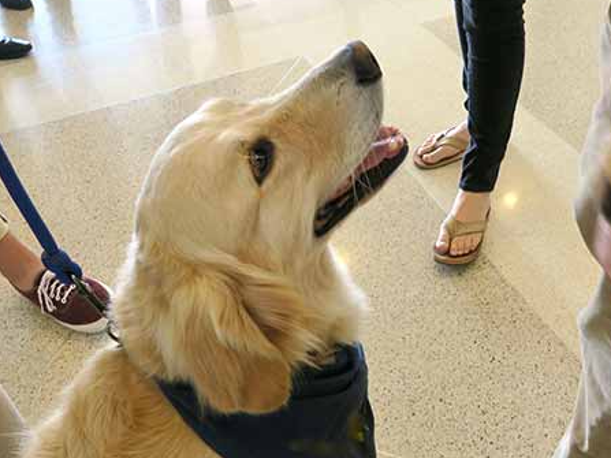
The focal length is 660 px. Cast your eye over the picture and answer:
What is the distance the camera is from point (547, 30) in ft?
9.10

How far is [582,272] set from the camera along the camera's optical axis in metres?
1.80

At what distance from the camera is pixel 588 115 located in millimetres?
2312

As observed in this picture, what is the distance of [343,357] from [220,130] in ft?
1.37

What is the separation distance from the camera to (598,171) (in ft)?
1.93

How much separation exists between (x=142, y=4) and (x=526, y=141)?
2141mm

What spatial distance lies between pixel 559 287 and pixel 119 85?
199 cm

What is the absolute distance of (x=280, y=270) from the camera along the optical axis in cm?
102

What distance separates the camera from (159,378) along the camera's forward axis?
0.98 metres

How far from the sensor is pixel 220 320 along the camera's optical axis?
88 cm

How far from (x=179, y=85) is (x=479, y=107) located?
58.3 inches

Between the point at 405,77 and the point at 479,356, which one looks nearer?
the point at 479,356

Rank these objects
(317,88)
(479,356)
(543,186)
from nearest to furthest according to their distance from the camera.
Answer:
(317,88), (479,356), (543,186)

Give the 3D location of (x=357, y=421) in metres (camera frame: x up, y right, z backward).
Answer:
(-0.32, 0.09, -1.11)

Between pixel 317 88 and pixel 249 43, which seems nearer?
pixel 317 88

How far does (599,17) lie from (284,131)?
2308mm

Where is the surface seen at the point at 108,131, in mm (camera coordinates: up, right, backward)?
(364, -729, -2601)

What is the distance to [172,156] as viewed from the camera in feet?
3.37

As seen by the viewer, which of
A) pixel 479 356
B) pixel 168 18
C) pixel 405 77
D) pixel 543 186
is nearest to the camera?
pixel 479 356

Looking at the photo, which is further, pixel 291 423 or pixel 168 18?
pixel 168 18

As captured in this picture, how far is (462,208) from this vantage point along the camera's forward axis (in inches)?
74.6

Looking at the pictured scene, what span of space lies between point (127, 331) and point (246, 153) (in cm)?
32

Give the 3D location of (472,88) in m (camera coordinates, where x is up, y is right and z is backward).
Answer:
(0.38, 0.44, -1.72)
